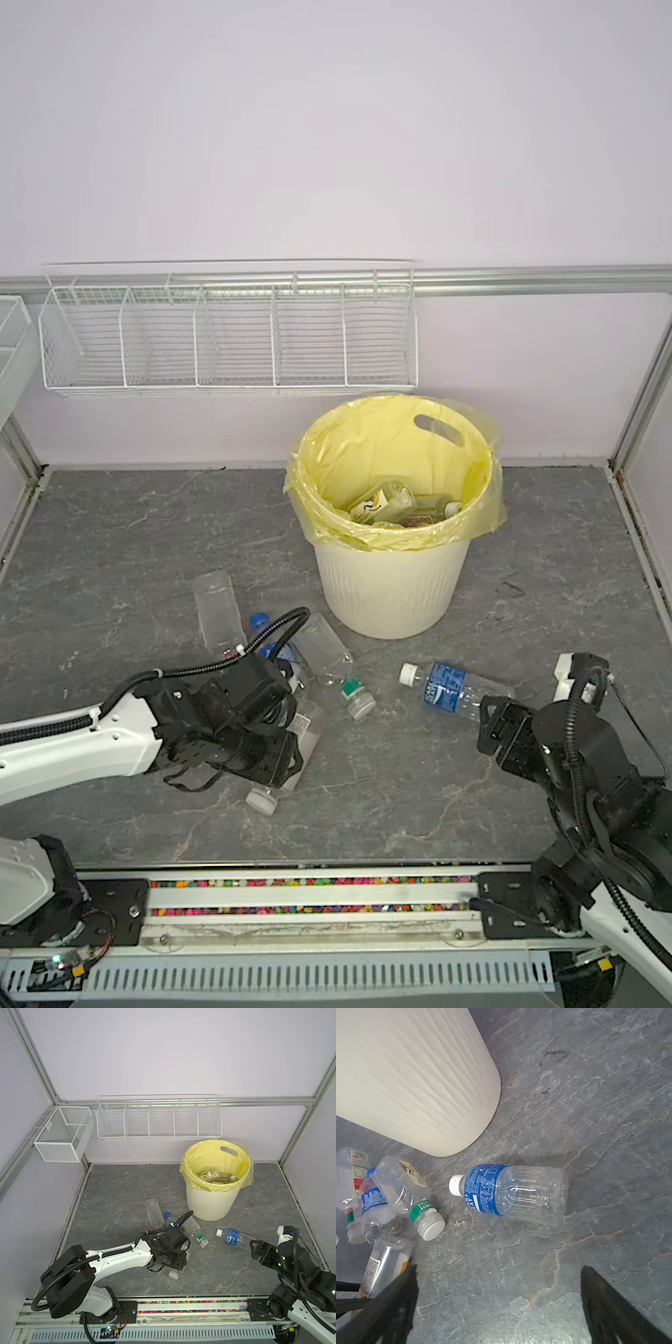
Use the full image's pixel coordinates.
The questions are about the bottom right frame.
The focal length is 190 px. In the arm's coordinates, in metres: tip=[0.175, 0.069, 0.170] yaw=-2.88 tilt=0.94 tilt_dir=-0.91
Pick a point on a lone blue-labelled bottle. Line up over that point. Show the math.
Lone blue-labelled bottle: pixel (506, 1194)
Where the gripper would land: (559, 1260)
Gap right in the image ≈ -0.039 m
Gap up in the image ≈ 0.067 m
Image right, in the arm's axes = (cos(yaw), sin(yaw)) = (cos(-2.88), sin(-2.88)) = (-0.966, -0.259)
Image up, in the arm's axes = (-sin(yaw), cos(yaw)) = (0.259, -0.966)
Move = gap right × image right + gap up × image up = -0.039 × (-0.966, -0.259) + 0.067 × (0.259, -0.966) = (0.055, -0.055) m
Target = tip + move = (0.175, 0.069) + (0.055, -0.055) = (0.230, 0.014) m
Distance to move = √(0.055² + (-0.055)²) = 0.078 m
Lined up to begin with (within 0.02 m)? 0.078 ≥ 0.02, so no
